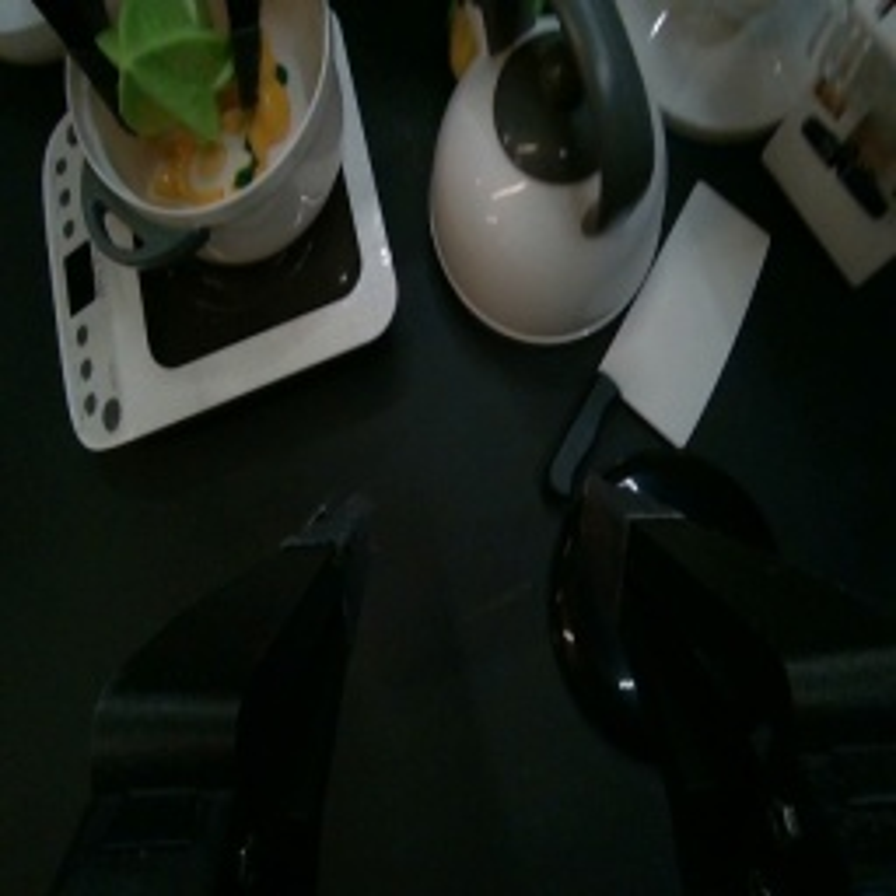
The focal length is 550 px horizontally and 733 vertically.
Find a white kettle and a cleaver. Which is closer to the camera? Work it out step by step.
White kettle: pixel (544, 194), depth ≈ 24.5 cm
Cleaver: pixel (666, 334), depth ≈ 28.9 cm
Compare the depths: 24.5 < 28.9
Answer: white kettle
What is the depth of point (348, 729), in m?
0.269
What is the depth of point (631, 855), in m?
0.251
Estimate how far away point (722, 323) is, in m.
0.289
